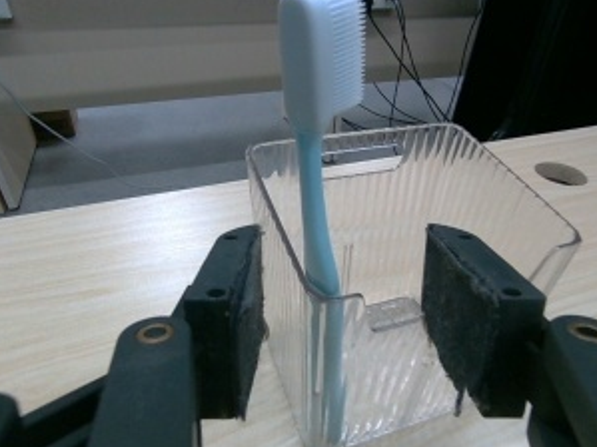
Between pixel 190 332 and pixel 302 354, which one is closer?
pixel 190 332

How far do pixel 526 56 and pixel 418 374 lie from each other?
4.489 ft

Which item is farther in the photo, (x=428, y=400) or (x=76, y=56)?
(x=76, y=56)

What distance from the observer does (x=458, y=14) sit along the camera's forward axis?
61.21 inches

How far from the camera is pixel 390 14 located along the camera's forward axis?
1.470 meters

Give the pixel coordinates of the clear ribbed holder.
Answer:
(474,200)

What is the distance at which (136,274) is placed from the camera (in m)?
0.288

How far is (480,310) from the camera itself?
7.8 cm

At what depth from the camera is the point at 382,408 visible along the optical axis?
181mm

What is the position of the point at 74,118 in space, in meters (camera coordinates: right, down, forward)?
(-0.996, -0.467, 1.954)

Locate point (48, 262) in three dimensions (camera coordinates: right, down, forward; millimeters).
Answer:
(-169, 26, 296)

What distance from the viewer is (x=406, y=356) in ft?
0.525

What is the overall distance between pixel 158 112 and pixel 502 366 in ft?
7.545

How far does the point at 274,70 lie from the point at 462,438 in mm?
1443

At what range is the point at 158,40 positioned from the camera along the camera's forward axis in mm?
1300

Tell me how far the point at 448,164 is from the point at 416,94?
180.9 centimetres

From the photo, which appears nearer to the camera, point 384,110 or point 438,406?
point 438,406

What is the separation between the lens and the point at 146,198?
368 mm
